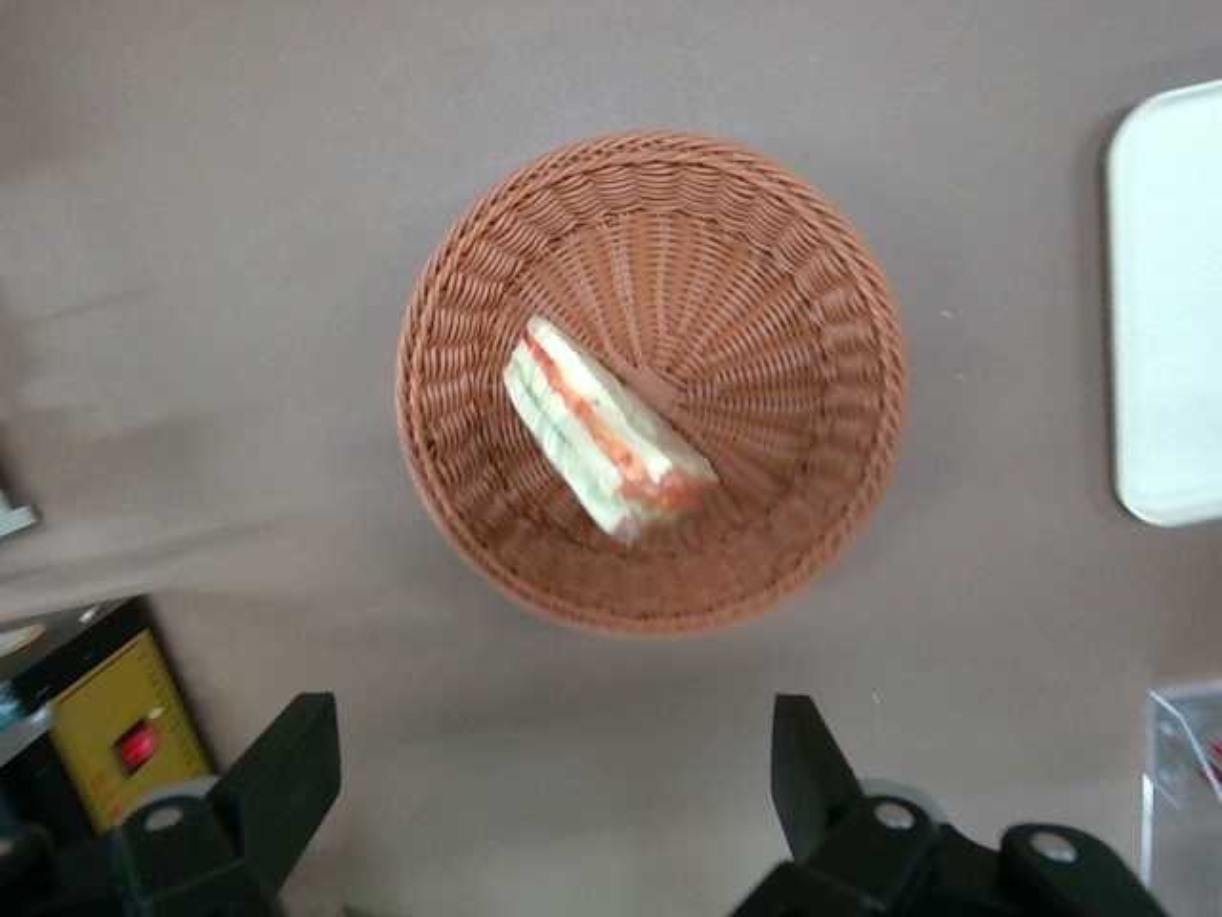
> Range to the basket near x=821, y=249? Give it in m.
roughly 0.410 meters
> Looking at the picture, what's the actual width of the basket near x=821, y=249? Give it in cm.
roughly 29.1 centimeters
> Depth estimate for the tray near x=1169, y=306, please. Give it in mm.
roughly 454 millimeters
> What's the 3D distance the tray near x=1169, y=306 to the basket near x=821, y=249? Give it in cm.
roughly 23.2 centimeters
